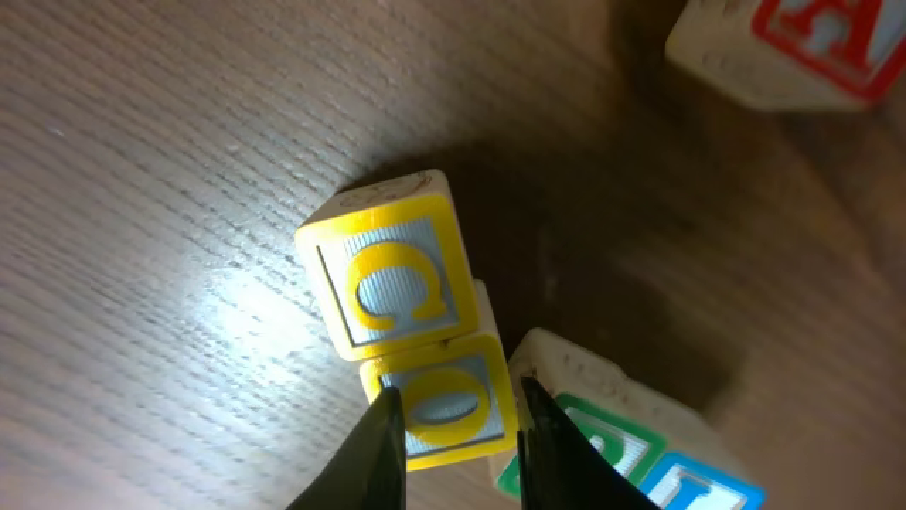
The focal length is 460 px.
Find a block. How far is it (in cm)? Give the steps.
Position in the image: (378, 241)
Endpoints: (313, 287), (464, 247)
Size in pixels = sqrt((464 - 313)^2 + (287 - 247)^2) = 156 px
Real size: about 3.0 cm
Distance from the camera = focal length * real size / size in pixels = 460 * 3.0 / 156 = 8.8 cm
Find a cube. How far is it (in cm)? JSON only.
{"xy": [790, 54], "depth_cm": 7.9}
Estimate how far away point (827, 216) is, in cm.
12.1
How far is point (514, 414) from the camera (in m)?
0.097
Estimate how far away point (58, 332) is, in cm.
12.2
